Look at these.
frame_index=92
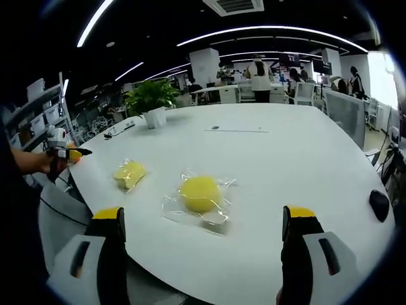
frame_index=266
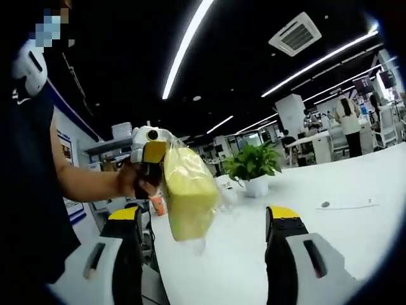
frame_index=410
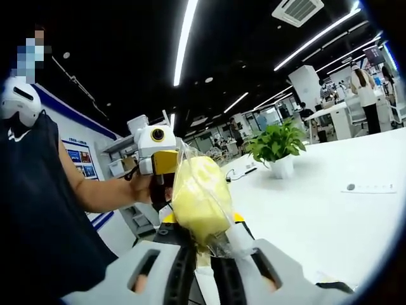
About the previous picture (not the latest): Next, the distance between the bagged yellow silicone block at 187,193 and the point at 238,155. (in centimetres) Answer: Roughly 69.5 cm in a straight line.
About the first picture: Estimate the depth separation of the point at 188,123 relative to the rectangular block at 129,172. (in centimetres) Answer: Just about 42.5 cm.
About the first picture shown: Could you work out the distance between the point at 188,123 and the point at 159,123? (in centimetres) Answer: I'd say 21.4 cm.
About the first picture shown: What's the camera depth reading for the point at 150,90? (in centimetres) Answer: It's 72.7 cm away.
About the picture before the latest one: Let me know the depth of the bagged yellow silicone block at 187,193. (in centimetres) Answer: It's 9.4 cm away.
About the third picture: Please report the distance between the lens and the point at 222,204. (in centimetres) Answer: It's roughly 7.9 cm from the lens.
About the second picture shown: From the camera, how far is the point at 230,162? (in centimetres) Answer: It's about 81.6 cm away.
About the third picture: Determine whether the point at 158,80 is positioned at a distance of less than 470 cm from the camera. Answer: Yes
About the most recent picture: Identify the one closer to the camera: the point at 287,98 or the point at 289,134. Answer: The point at 289,134 is in front.
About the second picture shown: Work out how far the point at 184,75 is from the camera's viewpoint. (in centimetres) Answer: The point at 184,75 sits about 238.5 cm away.
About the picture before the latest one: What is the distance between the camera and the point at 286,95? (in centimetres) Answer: It's about 448.3 cm away.
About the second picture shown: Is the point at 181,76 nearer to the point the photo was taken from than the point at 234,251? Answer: No
